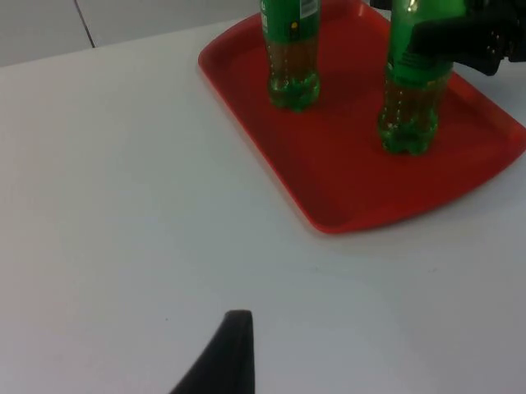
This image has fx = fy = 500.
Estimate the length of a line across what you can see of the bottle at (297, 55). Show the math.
Actual size ~ 5.3 cm
Edge pixels: (268, 55), (316, 55)
Size in the image = 316 - 268 = 48 px
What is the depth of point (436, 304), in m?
0.429
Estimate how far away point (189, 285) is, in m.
0.456
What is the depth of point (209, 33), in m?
0.711
